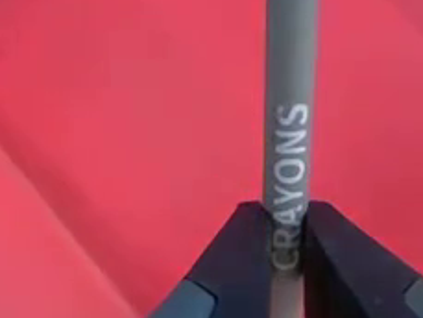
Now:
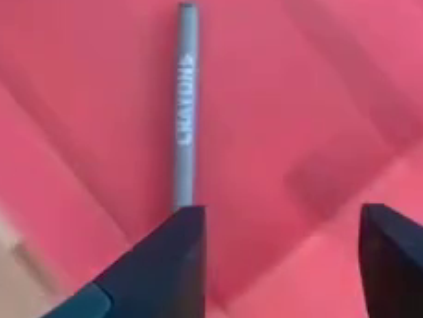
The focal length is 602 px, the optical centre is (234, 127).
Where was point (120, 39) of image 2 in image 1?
[186, 105]
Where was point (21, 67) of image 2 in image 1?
[58, 156]
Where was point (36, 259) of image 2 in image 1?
out of view
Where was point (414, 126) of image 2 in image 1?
out of view
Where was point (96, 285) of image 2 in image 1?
on the gripper
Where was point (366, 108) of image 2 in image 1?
out of view
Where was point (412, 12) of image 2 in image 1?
out of view
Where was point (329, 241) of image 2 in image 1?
out of view
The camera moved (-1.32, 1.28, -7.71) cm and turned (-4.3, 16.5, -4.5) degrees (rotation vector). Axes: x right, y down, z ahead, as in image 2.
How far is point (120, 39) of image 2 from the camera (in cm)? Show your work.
In image 1: (186, 105)
Lens distortion: small
Without the rotation = (186, 105) rotated by (4.3, -16.5, 4.5) degrees = (5, 45)
Shift in x = 5 - 120 = -115 px
Pixels from centre = 5 - 234 = -229 px
Depth = (focal length * move right - pixels from centre * move ahead) / shift = (602 * (-1.32) - (-229) * (-7.71)) / (-115) = (-794.64 - 1765.59) / (-115) = -2560.23 / (-115) = 22.3 cm
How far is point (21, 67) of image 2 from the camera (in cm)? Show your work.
In image 1: (58, 156)
Lens distortion: small
Without the rotation = (58, 156) rotated by (4.3, -16.5, 4.5) degrees = (-154, 88)
Shift in x = -154 - 21 = -175 px
Pixels from centre = -154 - 234 = -388 px
Depth = (focal length * move right - pixels from centre * move ahead) / shift = (602 * (-1.32) - (-388) * (-7.71)) / (-175) = (-794.64 - 2991.48) / (-175) = -3786.12 / (-175) = 21.6 cm
